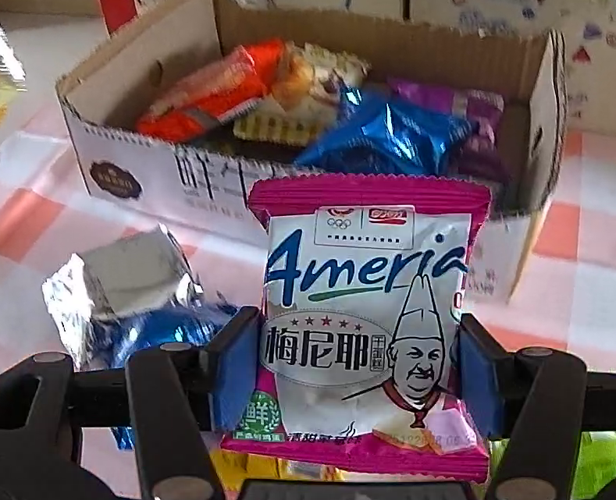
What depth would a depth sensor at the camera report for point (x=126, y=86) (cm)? 37.3 centimeters
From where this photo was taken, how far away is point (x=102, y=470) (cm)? 25.7 centimeters
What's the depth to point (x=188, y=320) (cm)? 27.0 centimeters
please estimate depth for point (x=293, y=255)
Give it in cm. 14.5 centimeters
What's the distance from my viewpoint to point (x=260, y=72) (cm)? 36.0 centimeters
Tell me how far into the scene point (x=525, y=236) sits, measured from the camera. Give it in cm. 25.8 centimeters
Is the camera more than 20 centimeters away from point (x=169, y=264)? Yep
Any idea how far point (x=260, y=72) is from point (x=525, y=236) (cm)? 19.9 centimeters
